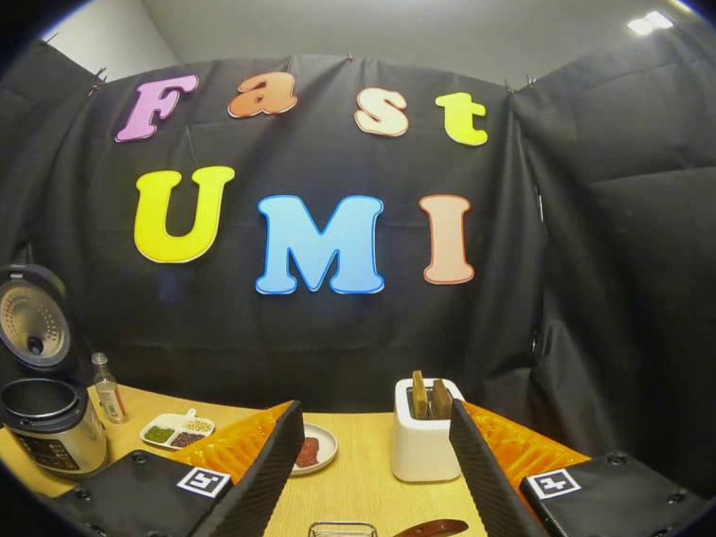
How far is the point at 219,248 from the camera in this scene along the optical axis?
810mm

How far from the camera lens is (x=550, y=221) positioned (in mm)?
925

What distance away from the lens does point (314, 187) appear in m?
0.873

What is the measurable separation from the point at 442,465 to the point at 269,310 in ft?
2.049

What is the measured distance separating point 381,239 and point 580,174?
71.7 centimetres

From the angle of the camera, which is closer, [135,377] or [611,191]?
[611,191]

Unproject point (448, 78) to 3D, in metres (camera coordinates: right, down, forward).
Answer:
(0.367, -0.942, 1.033)

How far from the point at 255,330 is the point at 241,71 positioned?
3.510ft

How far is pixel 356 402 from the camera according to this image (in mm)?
839

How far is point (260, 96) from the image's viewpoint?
0.872 metres

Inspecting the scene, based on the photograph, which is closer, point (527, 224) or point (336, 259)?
point (336, 259)

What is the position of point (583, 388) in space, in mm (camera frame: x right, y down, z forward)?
(706, 430, 693)

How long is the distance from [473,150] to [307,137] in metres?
0.596

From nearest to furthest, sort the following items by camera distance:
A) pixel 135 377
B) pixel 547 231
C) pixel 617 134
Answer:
pixel 617 134
pixel 135 377
pixel 547 231

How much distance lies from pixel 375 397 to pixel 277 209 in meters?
0.694

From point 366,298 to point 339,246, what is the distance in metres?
0.184

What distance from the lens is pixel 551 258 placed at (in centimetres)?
92.6

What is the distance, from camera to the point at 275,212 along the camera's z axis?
2.747 ft

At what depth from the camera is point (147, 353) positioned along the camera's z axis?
74.8 centimetres

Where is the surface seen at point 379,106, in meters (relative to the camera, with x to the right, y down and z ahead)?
(0.064, -0.656, 0.944)

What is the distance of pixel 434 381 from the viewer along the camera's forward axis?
1.776ft

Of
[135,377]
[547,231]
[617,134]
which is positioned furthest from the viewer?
[547,231]
